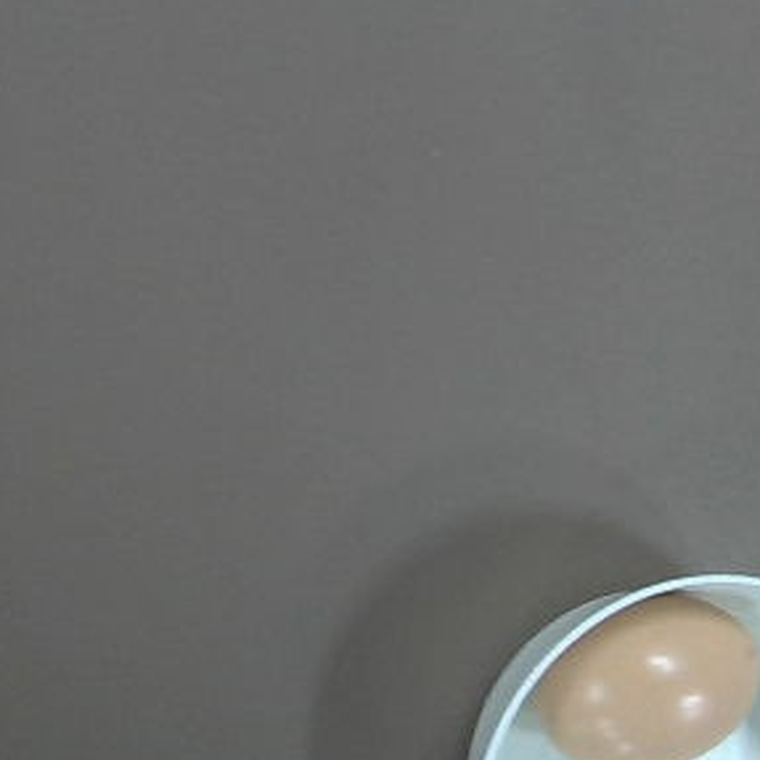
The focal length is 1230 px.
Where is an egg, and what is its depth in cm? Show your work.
Pixel: (652, 687)
Edge pixels: (557, 745), (746, 632)
Size in pixels = sqrt((746 - 557)**2 + (745 - 632)**2) = 220 px
Physical size ~ 5.5 cm
Distance from the camera = focal length * physical size / size in pixels = 1230 * 5.5 / 220 = 30.8 cm
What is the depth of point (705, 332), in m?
0.344
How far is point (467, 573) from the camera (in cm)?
32.9
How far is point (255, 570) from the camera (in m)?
0.317
